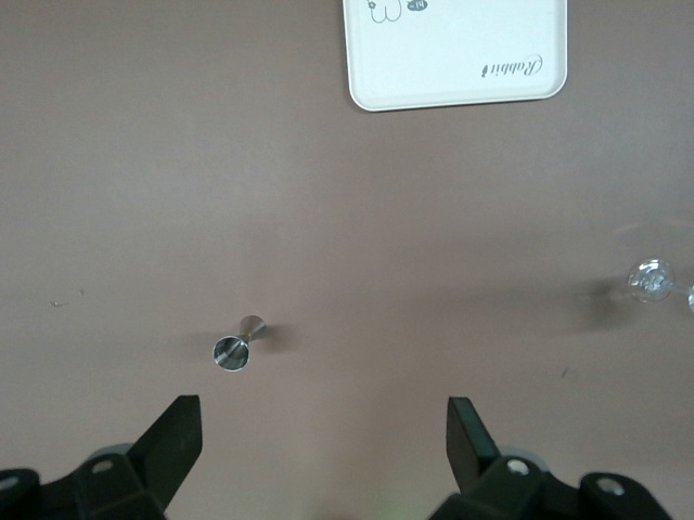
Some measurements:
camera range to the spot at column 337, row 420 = 67.6cm
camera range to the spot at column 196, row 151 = 61.3cm
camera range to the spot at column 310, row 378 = 66.6cm
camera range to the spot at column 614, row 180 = 61.7cm
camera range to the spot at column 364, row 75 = 59.3cm
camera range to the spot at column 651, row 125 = 60.6cm
